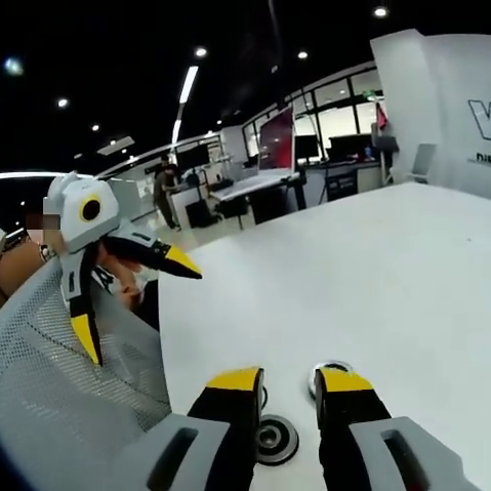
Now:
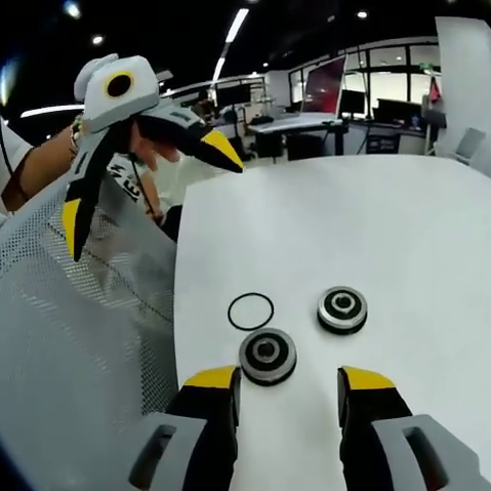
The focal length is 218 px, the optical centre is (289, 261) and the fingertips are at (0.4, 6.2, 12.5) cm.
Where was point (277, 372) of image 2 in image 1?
[281, 455]
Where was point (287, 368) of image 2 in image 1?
[290, 450]
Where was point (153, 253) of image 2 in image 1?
[137, 342]
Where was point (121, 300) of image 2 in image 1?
[117, 391]
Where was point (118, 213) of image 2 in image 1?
[97, 306]
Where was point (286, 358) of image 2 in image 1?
[288, 441]
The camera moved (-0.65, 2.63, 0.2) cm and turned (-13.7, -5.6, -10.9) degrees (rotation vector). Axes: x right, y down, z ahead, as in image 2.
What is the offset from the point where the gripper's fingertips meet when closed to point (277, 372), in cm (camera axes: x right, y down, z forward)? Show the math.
In image 1: (281, 455)
Lens distortion: too large to triangulate
Depth by eye ≈ 13.6 cm
Right of the camera ≈ -0.8 cm
Down from the camera ≈ 7.6 cm
From the fingertips = (right, down, depth) - fingertips = (-0.8, 7.6, 13.6) - (0.4, 6.2, 12.5) = (-1.2, 1.4, 1.1) cm
Would the fingertips close on that exact spot? maybe
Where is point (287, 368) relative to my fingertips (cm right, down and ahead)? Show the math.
In image 1: (290, 450)
Lens distortion: too large to triangulate
Depth by eye ≈ 13.8 cm
Right of the camera ≈ -0.1 cm
Down from the camera ≈ 7.4 cm
From the fingertips = (right, down, depth) - fingertips = (-0.1, 7.4, 13.8) - (0.4, 6.2, 12.5) = (-0.5, 1.2, 1.3) cm
Would the fingertips close on that exact spot? maybe
